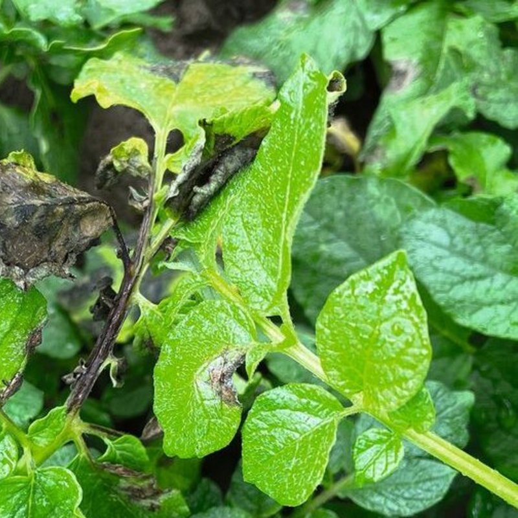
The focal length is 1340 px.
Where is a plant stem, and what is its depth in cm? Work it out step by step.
Location: (126, 287)
Endpoints: (76, 414), (166, 133)
Size in pixels = √((166 - 76)² + (414 - 133)²) = 295 px
Physical size ≈ 6.3 cm
Depth = focal length · physical size / size in pixels = 1340 · 6.3 / 295 = 28.6 cm
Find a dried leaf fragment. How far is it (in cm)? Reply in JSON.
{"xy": [20, 217], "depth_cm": 27.1}
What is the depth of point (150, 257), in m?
0.29
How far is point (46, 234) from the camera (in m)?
0.28
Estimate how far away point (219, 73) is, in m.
0.33
